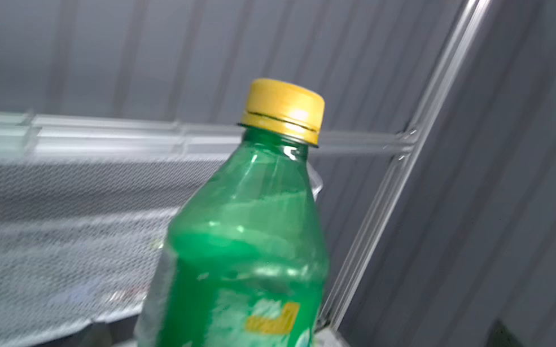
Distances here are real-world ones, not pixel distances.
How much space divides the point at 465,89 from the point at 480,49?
74 millimetres

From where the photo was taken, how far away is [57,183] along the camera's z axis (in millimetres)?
369

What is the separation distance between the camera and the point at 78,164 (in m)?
0.369

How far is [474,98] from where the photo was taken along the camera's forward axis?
69.1 centimetres

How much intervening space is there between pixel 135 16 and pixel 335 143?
1.201ft

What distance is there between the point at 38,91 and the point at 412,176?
67.7cm

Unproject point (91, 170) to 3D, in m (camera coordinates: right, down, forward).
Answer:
(-0.180, -0.006, 0.381)

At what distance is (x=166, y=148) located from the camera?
0.414 m

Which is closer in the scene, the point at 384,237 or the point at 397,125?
the point at 397,125

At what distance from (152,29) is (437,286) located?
68.8cm

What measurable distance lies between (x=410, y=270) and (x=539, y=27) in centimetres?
49.5

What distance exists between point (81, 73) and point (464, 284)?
71.2 cm

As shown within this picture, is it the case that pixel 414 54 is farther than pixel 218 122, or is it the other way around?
pixel 414 54

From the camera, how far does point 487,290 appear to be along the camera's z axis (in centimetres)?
70.1

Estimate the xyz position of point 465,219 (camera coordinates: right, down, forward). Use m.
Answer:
(0.358, 0.078, 0.721)

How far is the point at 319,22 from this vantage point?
1.588 ft

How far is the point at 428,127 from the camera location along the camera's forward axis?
2.457ft

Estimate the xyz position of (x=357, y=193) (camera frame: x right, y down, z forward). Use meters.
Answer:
(0.169, 0.035, 0.797)

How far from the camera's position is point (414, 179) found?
79.1 centimetres

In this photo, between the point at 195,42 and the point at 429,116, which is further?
the point at 429,116

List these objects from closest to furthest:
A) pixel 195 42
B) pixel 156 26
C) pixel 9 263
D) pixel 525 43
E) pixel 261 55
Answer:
pixel 9 263
pixel 156 26
pixel 195 42
pixel 261 55
pixel 525 43

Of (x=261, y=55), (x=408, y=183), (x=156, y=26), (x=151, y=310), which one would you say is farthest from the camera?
(x=408, y=183)

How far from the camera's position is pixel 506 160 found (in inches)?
25.93
